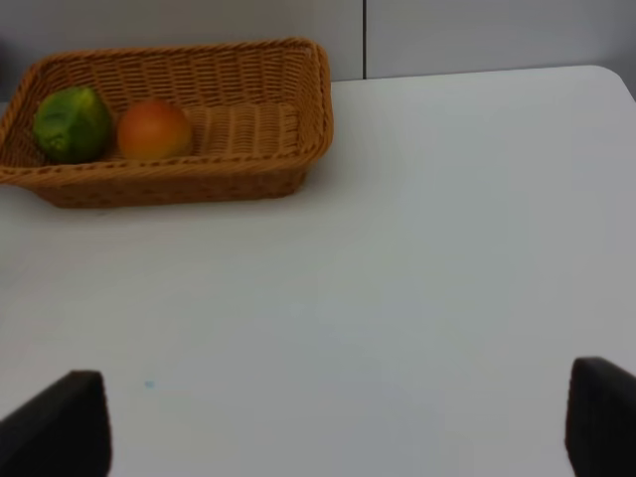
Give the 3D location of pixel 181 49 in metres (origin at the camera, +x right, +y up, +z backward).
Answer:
(-0.135, 0.194, -0.604)

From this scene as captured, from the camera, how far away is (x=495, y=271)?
0.47m

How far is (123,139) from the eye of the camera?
1.776 feet

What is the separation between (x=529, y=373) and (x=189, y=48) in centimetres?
43.8

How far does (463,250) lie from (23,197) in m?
0.41

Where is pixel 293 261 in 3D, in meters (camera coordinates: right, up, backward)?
(-0.019, -0.016, -0.493)

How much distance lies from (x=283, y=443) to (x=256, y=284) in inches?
5.30

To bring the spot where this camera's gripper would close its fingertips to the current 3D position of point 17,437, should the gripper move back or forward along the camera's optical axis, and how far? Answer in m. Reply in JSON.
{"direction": "back", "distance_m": 0.029}

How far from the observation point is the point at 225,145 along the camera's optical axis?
0.59 metres

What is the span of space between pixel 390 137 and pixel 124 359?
1.067 ft

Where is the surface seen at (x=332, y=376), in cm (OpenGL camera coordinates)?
(1.1, -9.3, -41.8)

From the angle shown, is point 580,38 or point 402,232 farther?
point 580,38

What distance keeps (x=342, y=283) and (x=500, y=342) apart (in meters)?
0.12

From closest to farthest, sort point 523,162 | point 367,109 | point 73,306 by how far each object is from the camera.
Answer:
point 73,306
point 523,162
point 367,109

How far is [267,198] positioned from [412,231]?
0.443ft

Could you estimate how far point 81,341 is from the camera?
45.3cm

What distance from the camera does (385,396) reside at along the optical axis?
0.41m

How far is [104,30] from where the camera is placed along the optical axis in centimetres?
61.1

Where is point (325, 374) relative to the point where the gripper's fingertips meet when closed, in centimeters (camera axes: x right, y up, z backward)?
(0.2, -6.1, -29.9)

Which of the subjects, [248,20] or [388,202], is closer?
[388,202]

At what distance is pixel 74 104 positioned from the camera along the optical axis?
0.54m

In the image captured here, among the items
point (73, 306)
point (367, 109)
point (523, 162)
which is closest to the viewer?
point (73, 306)

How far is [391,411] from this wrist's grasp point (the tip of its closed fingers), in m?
0.29

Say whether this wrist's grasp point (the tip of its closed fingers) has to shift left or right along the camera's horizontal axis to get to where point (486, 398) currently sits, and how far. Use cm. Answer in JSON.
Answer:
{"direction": "right", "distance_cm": 10.8}

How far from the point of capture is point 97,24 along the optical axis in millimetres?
606

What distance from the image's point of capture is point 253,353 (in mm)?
435
